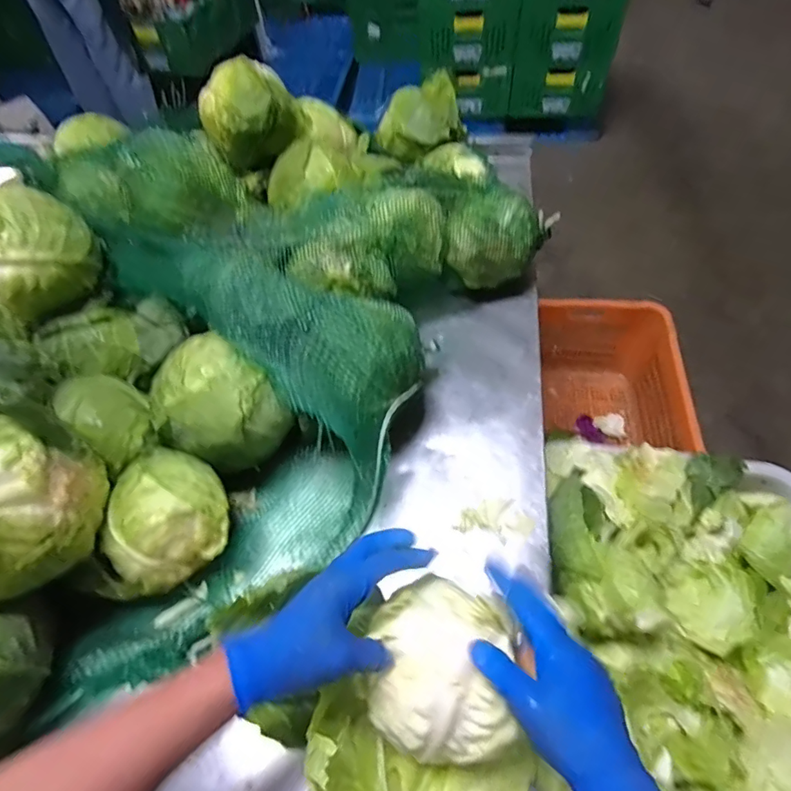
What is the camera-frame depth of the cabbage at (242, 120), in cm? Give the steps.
Edges: (215, 67), (279, 154)
Actual span parallel to the image plane ≈ 16.4 cm
Span in pixels = √((279 - 215)² + (154 - 67)²) = 108 px
Focal length ≈ 500 px
Depth = focal length · actual span / span in pixels = 500 · 16.4 / 108 = 75.9 cm
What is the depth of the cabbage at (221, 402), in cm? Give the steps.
Edges: (162, 361), (275, 452)
Actual span parallel to the image plane ≈ 16.2 cm
Span in pixels = √((275 - 162)² + (452 - 361)²) = 145 px
Depth = focal length · actual span / span in pixels = 500 · 16.2 / 145 = 55.9 cm
